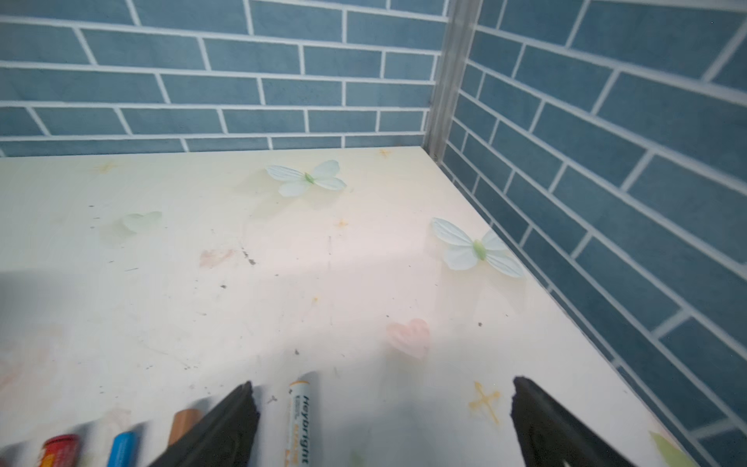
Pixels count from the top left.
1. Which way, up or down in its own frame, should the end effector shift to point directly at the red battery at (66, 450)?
It's down in the gripper's frame.
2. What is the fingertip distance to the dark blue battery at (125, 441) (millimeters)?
Something like 152 millimeters.
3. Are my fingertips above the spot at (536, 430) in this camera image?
Yes.
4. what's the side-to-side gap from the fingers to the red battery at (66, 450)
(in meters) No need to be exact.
For the red battery at (66, 450): 0.16 meters left.
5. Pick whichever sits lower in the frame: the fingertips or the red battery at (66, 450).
In the frame, the red battery at (66, 450) appears lower than the fingertips.
